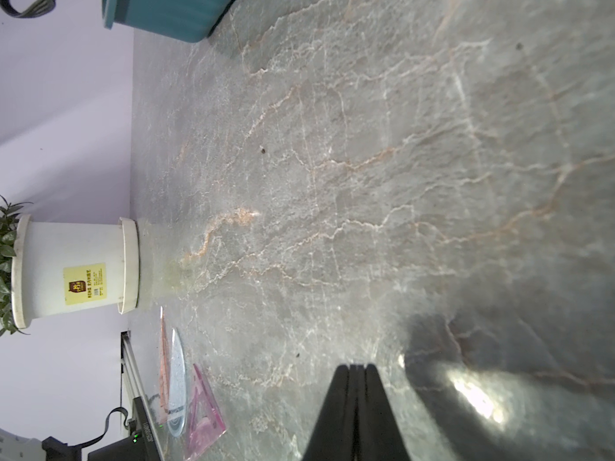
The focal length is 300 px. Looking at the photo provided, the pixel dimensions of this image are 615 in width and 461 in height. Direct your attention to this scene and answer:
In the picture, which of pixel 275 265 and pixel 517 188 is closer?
pixel 517 188

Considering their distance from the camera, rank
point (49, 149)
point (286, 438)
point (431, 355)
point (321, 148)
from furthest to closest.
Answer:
point (49, 149) → point (286, 438) → point (321, 148) → point (431, 355)

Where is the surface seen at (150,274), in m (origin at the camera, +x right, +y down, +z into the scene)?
(-0.221, 0.057, 0.474)

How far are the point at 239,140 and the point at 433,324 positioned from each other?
6.73 inches

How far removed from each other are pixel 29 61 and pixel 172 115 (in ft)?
1.487

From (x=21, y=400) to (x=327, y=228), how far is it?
0.841 meters

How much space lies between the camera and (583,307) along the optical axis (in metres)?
0.060

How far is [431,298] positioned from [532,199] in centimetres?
4.1

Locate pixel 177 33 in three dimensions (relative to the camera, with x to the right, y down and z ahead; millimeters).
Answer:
(-100, -144, 244)

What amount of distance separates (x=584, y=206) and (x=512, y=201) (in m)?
0.016

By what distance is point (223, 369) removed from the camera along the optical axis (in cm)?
23.8

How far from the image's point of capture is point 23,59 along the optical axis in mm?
608

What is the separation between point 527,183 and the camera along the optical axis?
69 millimetres

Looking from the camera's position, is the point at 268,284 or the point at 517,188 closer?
the point at 517,188

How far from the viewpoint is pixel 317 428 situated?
0.074m

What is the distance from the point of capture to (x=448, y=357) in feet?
0.288

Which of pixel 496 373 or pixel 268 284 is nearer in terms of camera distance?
pixel 496 373

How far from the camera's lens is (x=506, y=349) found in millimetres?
74

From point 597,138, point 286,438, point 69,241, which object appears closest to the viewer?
point 597,138

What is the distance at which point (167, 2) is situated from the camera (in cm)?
21.2

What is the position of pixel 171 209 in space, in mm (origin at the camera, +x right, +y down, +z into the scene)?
(-154, -24, 372)

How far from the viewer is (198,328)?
0.947ft

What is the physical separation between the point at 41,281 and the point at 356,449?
60.2cm
